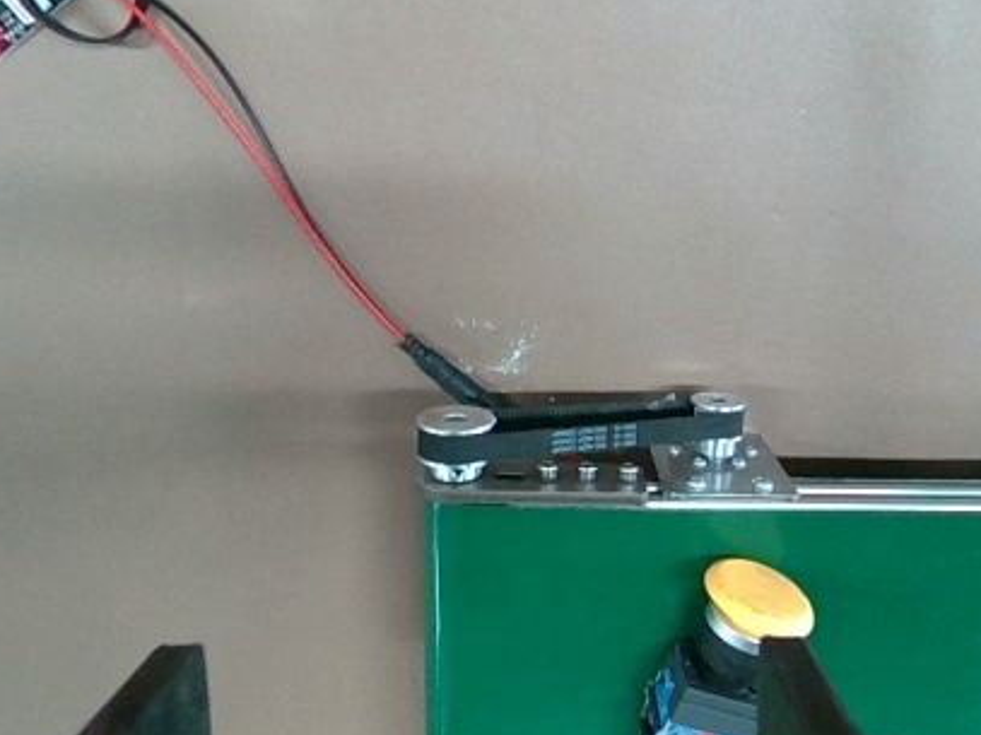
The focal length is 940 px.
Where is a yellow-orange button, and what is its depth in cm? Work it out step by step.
Location: (762, 606)
Edge pixels: (712, 600), (806, 600)
Size in the image = 806 − 712 = 94 px
Actual size ≈ 3.4 cm
Distance = focal length × actual size / size in the image = 940 × 3.4 / 94 = 34.0 cm
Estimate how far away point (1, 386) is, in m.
0.39
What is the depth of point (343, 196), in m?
0.37
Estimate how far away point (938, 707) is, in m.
0.35
